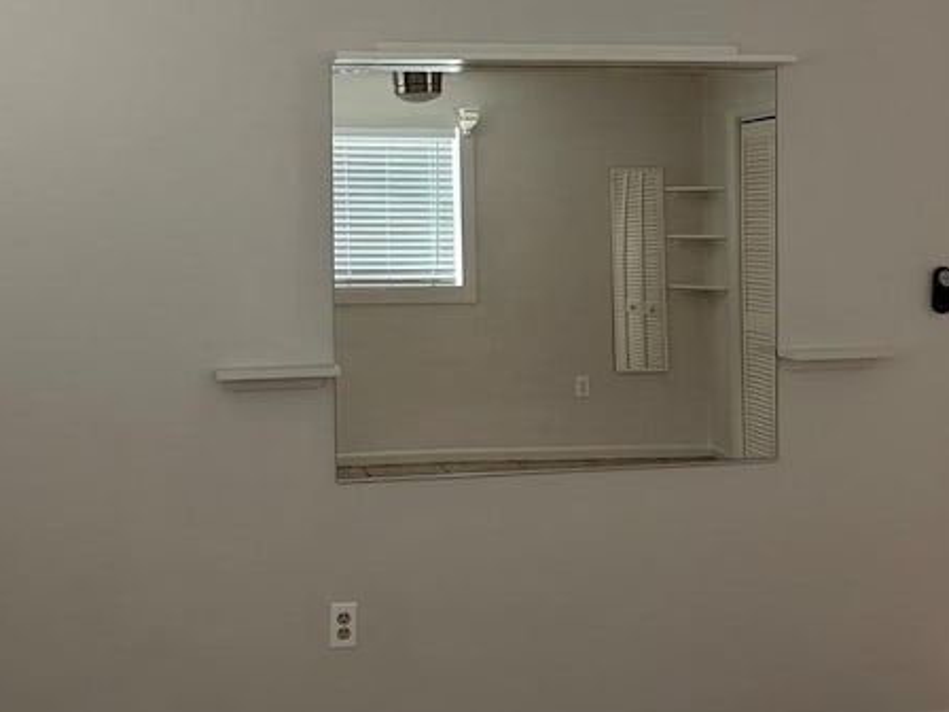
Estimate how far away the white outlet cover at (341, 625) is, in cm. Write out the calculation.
Edge pixels: (343, 602), (343, 648)
True size ≈ 10.9 cm
Size in pixels = 648 - 602 = 46 px
Focal length ≈ 1300 px
Depth = focal length × true size / size in pixels = 1300 × 10.9 / 46 = 308.0 cm
